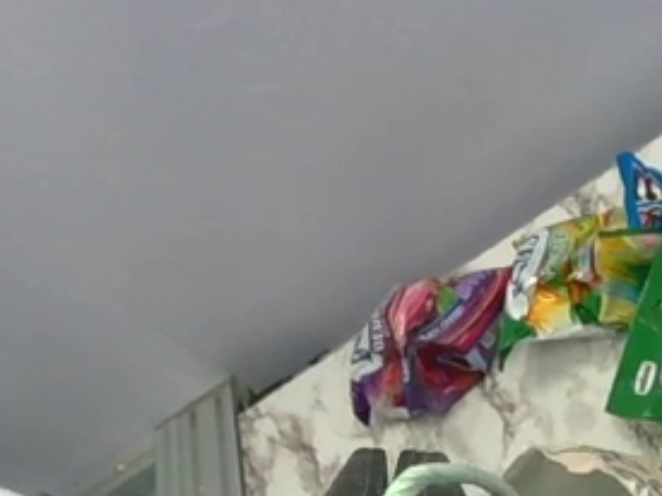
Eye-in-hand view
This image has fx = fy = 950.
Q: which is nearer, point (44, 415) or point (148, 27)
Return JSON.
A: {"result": "point (148, 27)"}
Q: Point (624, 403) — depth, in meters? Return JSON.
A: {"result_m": 0.551}
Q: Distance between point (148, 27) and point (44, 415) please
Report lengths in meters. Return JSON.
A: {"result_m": 0.382}
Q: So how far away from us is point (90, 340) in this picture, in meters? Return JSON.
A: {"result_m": 0.818}
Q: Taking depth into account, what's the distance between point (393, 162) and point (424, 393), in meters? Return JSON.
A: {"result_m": 0.189}
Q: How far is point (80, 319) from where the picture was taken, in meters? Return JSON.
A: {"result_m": 0.802}
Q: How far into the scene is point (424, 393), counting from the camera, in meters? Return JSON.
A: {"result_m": 0.661}
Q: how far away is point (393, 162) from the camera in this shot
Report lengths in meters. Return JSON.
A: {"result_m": 0.746}
